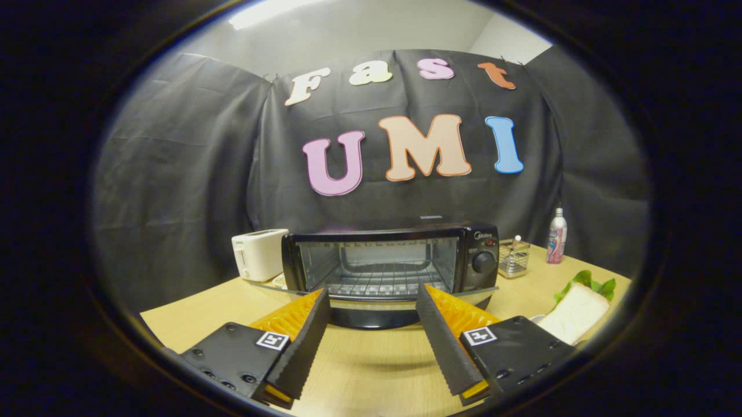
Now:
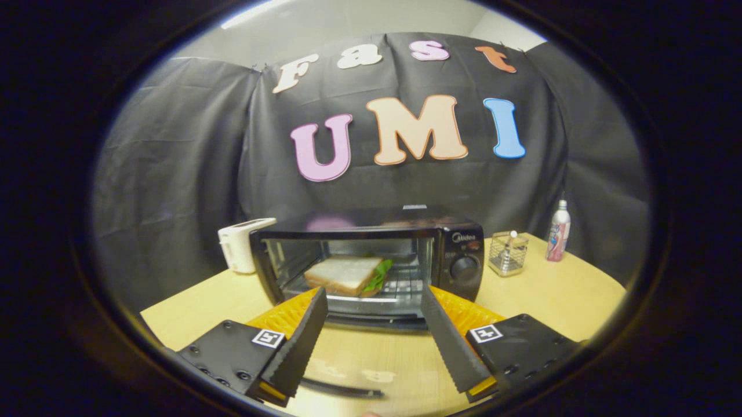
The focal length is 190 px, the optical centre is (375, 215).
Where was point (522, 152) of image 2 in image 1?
[520, 167]
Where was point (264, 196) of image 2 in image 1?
[274, 208]
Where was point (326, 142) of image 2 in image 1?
[338, 157]
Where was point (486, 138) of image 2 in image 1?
[488, 155]
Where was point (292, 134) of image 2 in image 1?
[304, 148]
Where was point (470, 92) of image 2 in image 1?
[474, 111]
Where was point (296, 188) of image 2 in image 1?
[307, 202]
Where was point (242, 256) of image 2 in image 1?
[255, 264]
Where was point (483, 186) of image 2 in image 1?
[486, 200]
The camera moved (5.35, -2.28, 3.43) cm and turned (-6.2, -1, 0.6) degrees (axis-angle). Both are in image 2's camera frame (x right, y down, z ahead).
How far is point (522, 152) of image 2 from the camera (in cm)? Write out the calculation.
Same point in image 1: (520, 167)
Lens distortion: too large to triangulate
Depth by eye ≈ 55.8 cm
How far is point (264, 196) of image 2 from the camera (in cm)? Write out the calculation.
Same point in image 1: (274, 208)
Lens distortion: too large to triangulate
Depth by eye ≈ 81.0 cm
